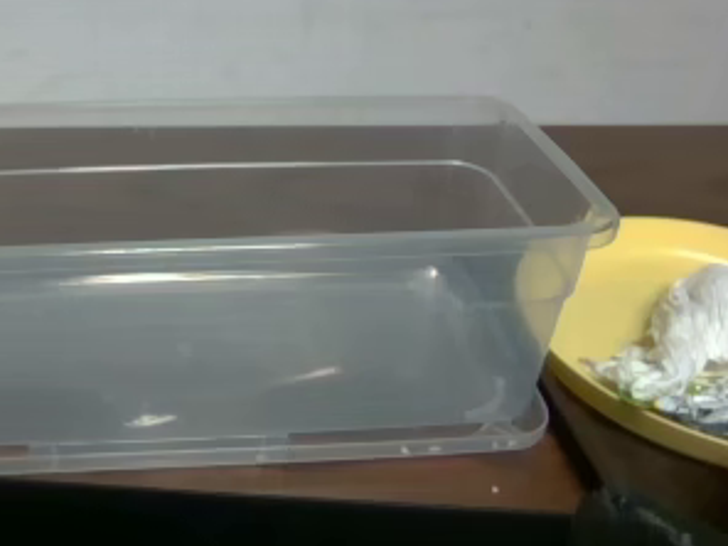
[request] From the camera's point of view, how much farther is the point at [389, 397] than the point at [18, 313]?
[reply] about 64 millimetres
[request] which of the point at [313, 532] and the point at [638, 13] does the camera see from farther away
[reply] the point at [638, 13]
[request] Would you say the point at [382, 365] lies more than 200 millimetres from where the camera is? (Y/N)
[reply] Y
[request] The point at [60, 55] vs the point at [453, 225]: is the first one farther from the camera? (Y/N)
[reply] Y
